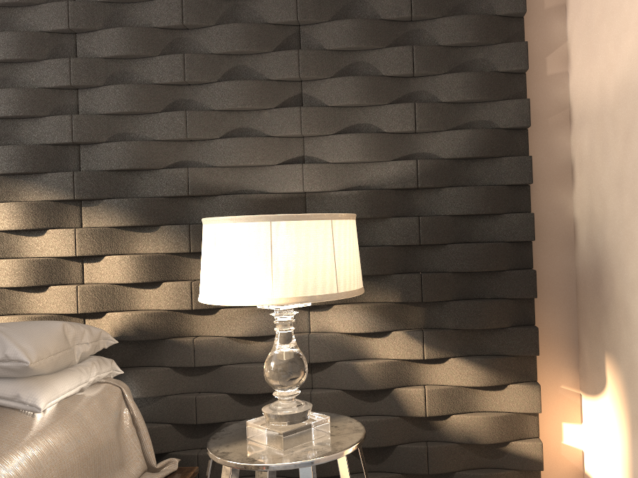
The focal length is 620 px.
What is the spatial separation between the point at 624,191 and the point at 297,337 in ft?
3.85

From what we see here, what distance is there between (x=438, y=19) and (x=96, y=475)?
1802 mm

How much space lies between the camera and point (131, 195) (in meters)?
2.27

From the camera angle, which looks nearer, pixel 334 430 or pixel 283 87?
pixel 334 430

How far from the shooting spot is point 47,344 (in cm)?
192

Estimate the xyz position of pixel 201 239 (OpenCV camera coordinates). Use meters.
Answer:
(-0.41, 0.00, 2.21)

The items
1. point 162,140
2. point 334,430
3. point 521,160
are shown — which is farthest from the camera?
point 162,140

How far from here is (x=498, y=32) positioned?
2.08m

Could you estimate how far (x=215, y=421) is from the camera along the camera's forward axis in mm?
2224

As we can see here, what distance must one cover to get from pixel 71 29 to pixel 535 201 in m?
1.76

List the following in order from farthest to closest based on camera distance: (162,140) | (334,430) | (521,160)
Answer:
1. (162,140)
2. (521,160)
3. (334,430)

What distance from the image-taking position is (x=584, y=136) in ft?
6.40

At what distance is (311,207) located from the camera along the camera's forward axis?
220cm

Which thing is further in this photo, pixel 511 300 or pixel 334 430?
pixel 511 300

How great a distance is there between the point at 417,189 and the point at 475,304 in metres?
0.45

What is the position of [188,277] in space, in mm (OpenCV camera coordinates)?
(-457, 134, 2259)

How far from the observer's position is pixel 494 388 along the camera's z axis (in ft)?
6.95

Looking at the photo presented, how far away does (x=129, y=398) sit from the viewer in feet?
7.01

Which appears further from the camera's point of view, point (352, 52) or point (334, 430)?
point (352, 52)

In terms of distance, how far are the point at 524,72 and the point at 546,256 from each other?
2.18 ft

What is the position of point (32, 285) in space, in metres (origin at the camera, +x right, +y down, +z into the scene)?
(-0.99, 0.16, 2.29)

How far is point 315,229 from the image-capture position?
1601 mm

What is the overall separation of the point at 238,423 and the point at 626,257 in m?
1.25
